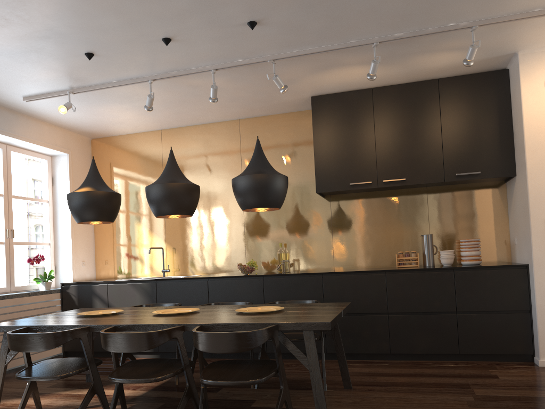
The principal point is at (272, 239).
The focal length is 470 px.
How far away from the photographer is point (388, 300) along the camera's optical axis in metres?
4.60

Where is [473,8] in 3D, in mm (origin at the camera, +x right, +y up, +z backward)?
(1460, 1674, -3411)

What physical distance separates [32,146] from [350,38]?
151 inches

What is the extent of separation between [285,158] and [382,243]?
4.97ft

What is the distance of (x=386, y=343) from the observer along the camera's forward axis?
4595 mm

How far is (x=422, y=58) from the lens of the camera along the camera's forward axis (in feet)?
14.0

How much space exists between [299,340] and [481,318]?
1.86m

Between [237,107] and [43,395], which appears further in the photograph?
[237,107]

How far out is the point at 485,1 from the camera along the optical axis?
10.9 feet

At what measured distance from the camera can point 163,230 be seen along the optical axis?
6060 millimetres

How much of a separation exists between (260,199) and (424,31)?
6.29 feet

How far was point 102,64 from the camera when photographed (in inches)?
159

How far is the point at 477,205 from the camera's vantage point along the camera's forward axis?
5.06 meters

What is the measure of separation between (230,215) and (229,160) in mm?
681

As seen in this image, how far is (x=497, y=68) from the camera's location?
4.59 m

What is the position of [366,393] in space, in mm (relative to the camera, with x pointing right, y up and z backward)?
(713, -1163, -3572)

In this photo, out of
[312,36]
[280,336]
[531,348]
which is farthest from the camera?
[531,348]

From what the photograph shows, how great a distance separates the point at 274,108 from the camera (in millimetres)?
5455

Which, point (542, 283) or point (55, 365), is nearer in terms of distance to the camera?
point (55, 365)

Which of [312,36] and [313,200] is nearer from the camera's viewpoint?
[312,36]

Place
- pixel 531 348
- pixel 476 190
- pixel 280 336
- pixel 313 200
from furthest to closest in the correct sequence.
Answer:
pixel 313 200, pixel 476 190, pixel 531 348, pixel 280 336

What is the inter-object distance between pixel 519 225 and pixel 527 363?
1.28 meters

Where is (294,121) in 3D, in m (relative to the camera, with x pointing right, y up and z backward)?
(0.26, 1.41, -5.62)
